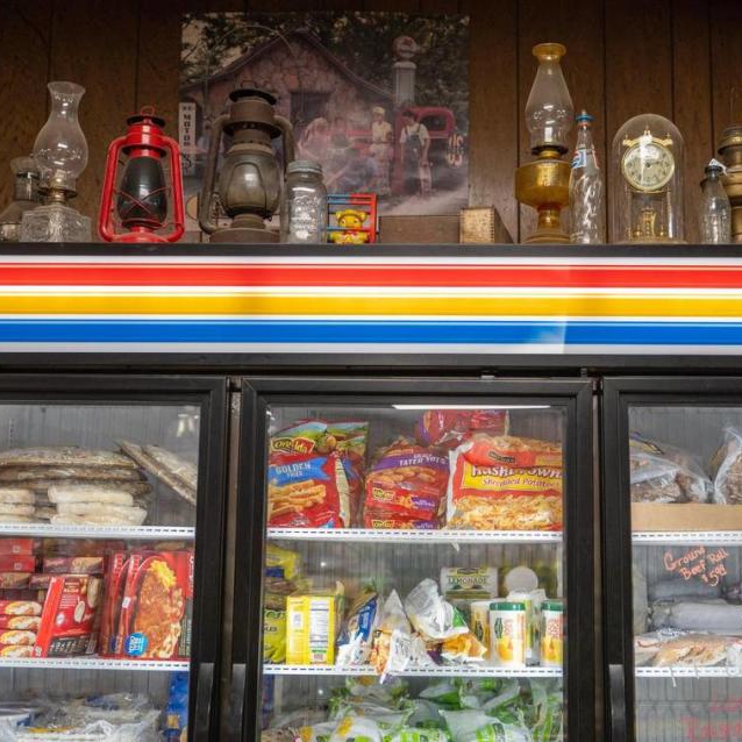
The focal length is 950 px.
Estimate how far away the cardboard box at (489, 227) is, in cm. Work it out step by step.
Opposite edges: (458, 237), (511, 237)
Physical size: about 15.5 cm
Apparent size = 511 - 458 = 53 px
Depth = focal length * physical size / apparent size = 950 * 15.5 / 53 = 277.8 cm
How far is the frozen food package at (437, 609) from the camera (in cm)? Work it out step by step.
Opposite edges: (422, 579), (466, 633)
Physical size: about 19.3 cm
Apparent size = sqrt((466 - 422)^2 + (633 - 579)^2) = 70 px
Depth = focal length * physical size / apparent size = 950 * 19.3 / 70 = 261.9 cm
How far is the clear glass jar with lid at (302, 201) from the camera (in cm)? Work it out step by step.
Opposite edges: (307, 160), (303, 243)
Physical size: about 24.1 cm
Apparent size = sqrt((307 - 303)^2 + (243 - 160)^2) = 83 px
Depth = focal length * physical size / apparent size = 950 * 24.1 / 83 = 275.8 cm
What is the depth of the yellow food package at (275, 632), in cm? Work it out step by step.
Opposite edges: (274, 608), (274, 663)
Physical size: about 15.1 cm
Apparent size = 663 - 608 = 55 px
Depth = focal length * physical size / apparent size = 950 * 15.1 / 55 = 260.8 cm
